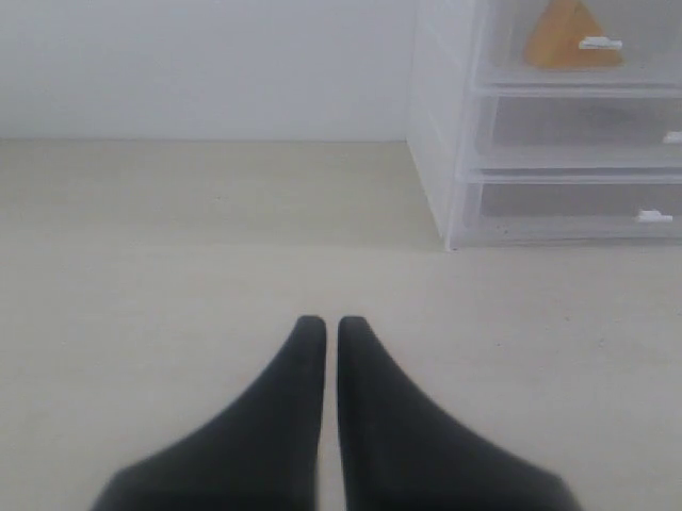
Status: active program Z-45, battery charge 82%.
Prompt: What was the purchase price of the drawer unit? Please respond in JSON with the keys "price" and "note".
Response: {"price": null, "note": "The price cannot be determined from the photo."}

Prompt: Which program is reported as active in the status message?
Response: The active program is Z-45.

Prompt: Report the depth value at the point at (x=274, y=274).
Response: Approximately 43.8 centimeters

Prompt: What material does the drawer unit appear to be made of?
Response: It appears to be made of clear or translucent plastic.

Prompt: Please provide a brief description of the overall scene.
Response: Two dark gripper fingers extend over a pale, largely empty surface with a light wall behind it. On the right stands a translucent unit of stacked drawers with small white handles, and an orange, roughly triangular object is visible in its upper part.

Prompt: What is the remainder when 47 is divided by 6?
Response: The remainder is 5.

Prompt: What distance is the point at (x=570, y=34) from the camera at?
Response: Approximately 38.7 centimeters

